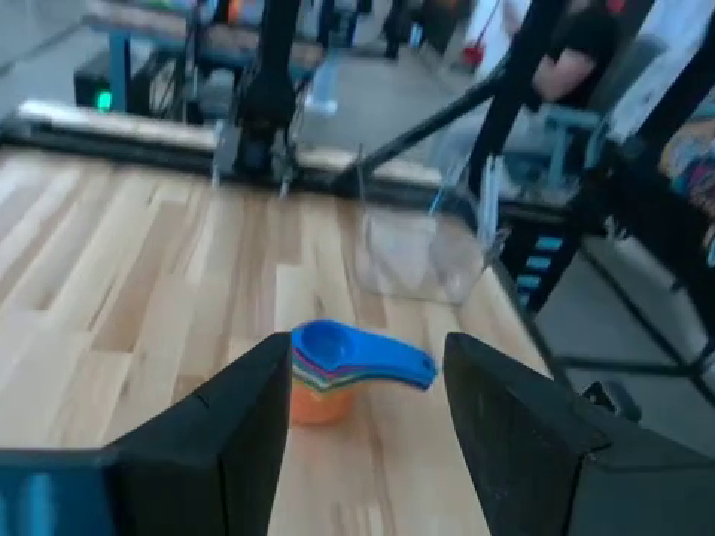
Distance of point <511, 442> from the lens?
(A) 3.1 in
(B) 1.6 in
(A) 3.1 in
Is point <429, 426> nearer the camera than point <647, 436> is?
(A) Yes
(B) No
(B) No
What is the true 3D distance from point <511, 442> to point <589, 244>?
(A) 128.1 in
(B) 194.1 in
(A) 128.1 in
